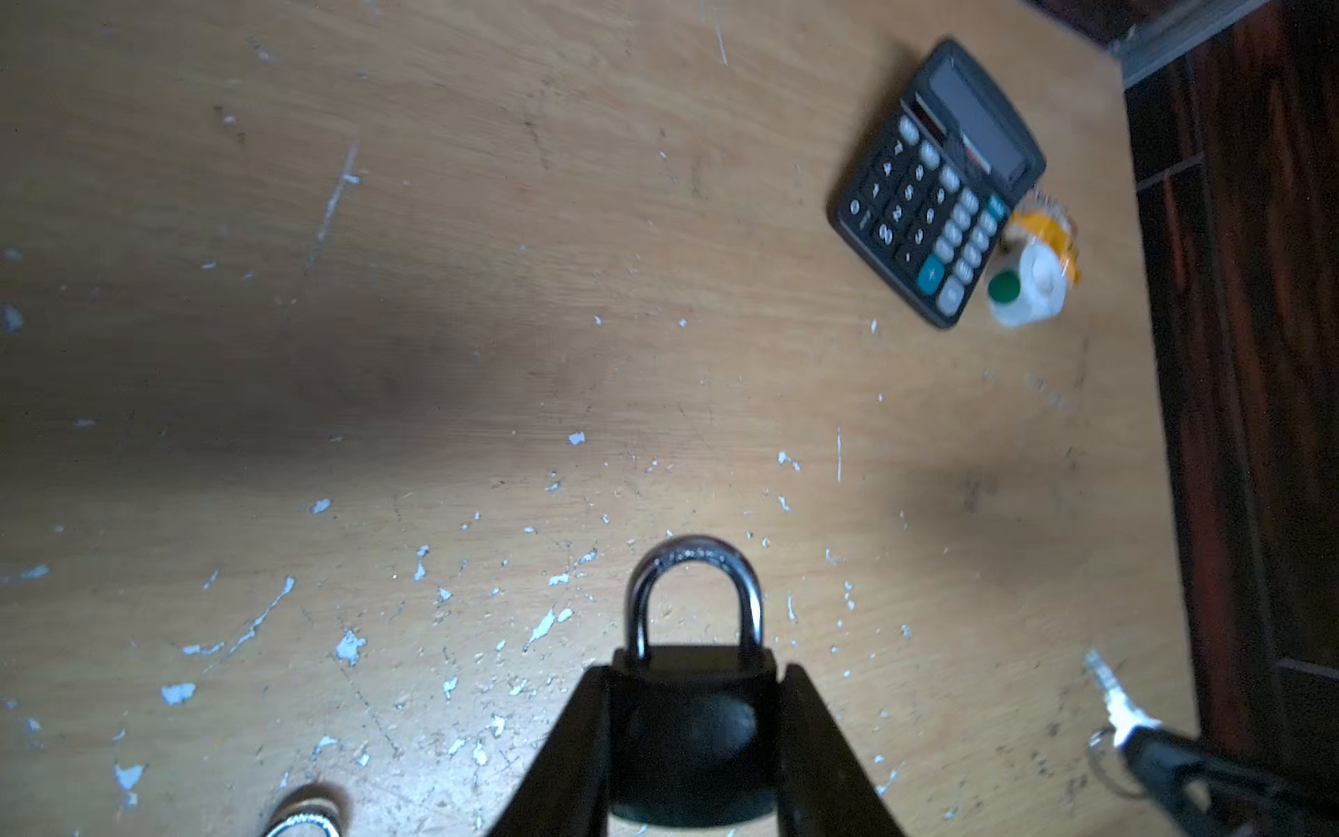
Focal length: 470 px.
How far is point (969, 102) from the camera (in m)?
0.317
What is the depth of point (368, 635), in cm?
18.7
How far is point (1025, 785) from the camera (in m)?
0.324
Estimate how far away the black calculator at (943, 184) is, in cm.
32.0
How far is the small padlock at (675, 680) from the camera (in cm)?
8.4
